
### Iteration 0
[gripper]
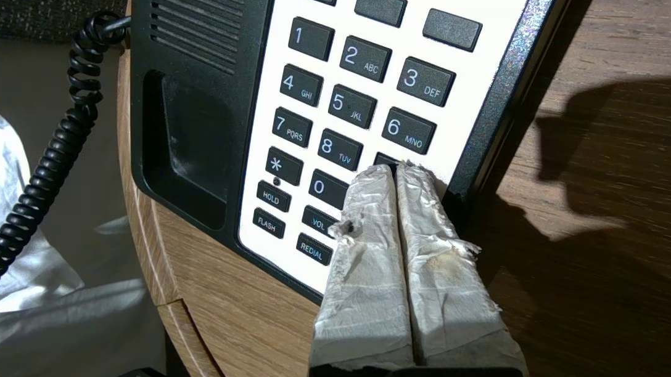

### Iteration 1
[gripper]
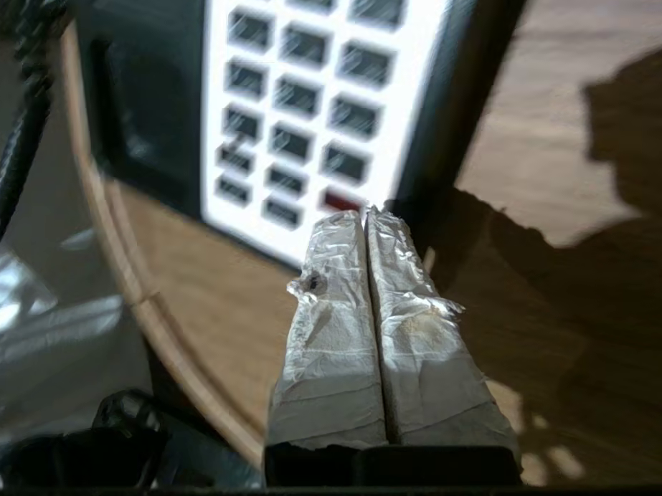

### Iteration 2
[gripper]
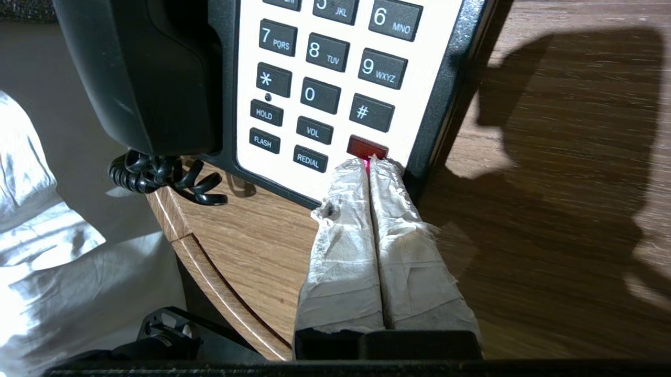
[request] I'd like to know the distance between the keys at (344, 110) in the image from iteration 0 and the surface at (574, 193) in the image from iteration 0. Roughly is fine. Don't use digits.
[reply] eight centimetres
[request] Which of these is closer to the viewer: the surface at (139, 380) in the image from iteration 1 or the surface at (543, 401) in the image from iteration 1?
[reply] the surface at (543, 401) in the image from iteration 1
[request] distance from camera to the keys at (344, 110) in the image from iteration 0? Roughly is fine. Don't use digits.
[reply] thirteen centimetres
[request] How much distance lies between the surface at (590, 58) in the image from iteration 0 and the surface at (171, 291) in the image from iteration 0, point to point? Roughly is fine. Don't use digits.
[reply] twenty-four centimetres
